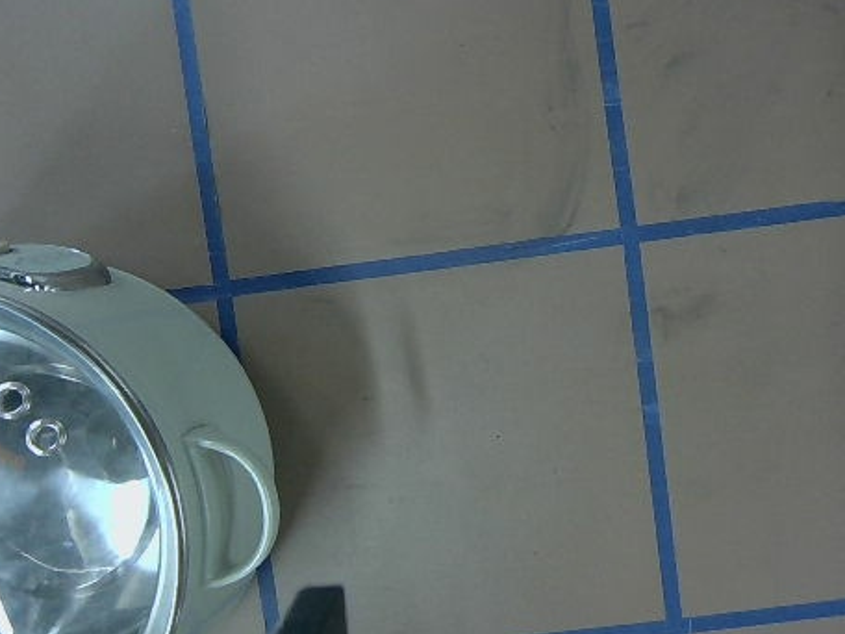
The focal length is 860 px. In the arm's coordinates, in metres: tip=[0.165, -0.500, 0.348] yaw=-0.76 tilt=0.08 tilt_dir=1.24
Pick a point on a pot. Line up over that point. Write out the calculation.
Pot: at (112, 499)
Going straight down, the gripper lands at: (581, 368)
Gap right in the image ≈ -0.235 m
Gap up in the image ≈ -0.051 m
Image right, in the arm's axes = (cos(yaw), sin(yaw)) = (cos(-0.76), sin(-0.76)) = (0.725, -0.689)
Image up, in the arm's axes = (-sin(yaw), cos(yaw)) = (0.689, 0.725)
Move = gap right × image right + gap up × image up = -0.235 × (0.725, -0.689) + (-0.051) × (0.689, 0.725) = (-0.206, 0.125) m
Goal = tip + move = (0.165, -0.500) + (-0.206, 0.125) = (-0.041, -0.375) m
Distance to move = √((-0.206)² + 0.125²) = 0.241 m
Lined up to begin with (within 0.02 m)? 0.241 ≥ 0.02, so no
